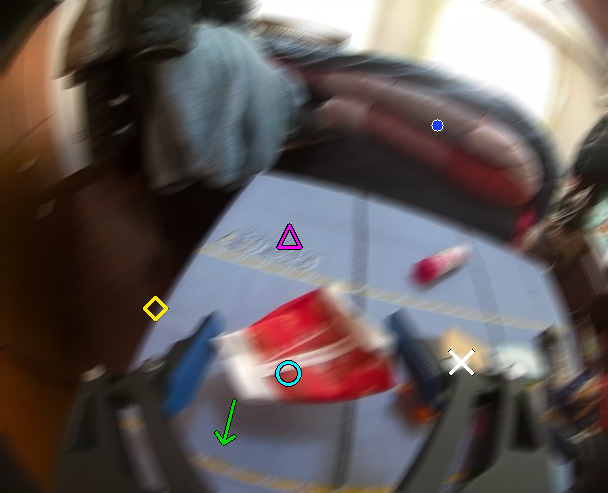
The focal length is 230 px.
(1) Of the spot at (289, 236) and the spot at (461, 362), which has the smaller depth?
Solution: The spot at (461, 362).
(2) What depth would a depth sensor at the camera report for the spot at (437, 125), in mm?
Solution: 380 millimeters.
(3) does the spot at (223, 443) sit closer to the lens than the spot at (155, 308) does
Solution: Yes.
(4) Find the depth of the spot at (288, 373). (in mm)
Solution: 95 millimeters.
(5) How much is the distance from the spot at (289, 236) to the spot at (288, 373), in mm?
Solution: 149 millimeters.
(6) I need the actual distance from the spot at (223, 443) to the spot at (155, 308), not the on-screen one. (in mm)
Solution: 761 millimeters.
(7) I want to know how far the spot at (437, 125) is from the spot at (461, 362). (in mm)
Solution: 492 millimeters.
